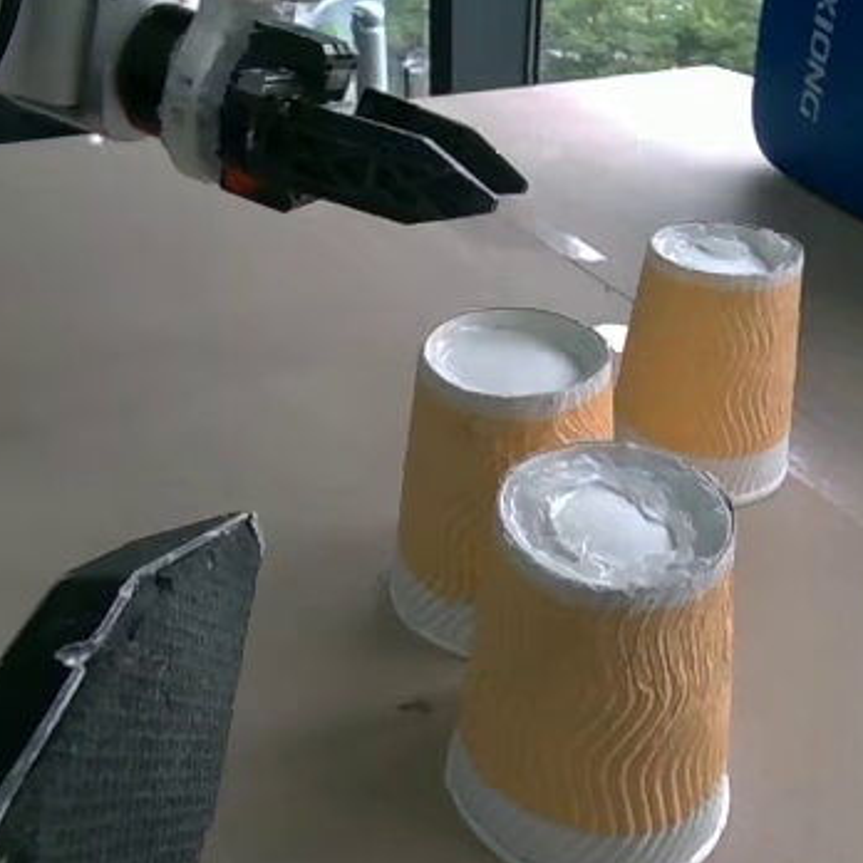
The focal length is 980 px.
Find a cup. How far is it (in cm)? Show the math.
Position in the image: (588, 755)
Endpoints: (469, 667), (729, 673)
Apparent size = sqrt((729 - 469)^2 + (673 - 667)^2) = 260 px
Physical size: about 5.9 cm
Distance = focal length * physical size / apparent size = 980 * 5.9 / 260 = 22.2 cm
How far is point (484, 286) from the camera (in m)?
0.49
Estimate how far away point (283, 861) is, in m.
0.23
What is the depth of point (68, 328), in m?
0.44
